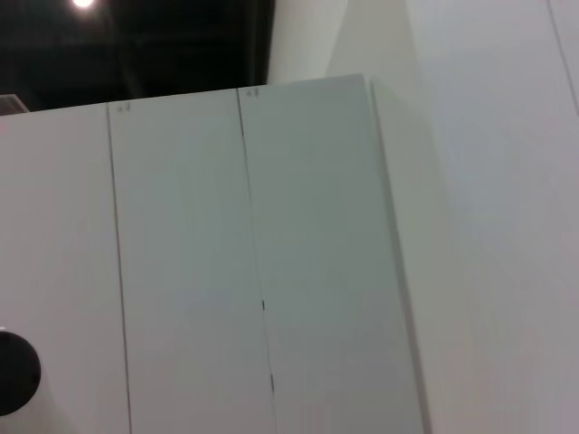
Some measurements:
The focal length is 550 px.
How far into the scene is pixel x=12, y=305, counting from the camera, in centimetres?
132.9 cm
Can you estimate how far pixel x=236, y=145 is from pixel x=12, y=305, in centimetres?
66.2 cm
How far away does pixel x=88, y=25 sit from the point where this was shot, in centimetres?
460.5 cm
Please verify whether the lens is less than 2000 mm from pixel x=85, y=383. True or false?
true
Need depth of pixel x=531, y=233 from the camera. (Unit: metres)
0.702 m
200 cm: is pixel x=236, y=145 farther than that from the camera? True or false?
false
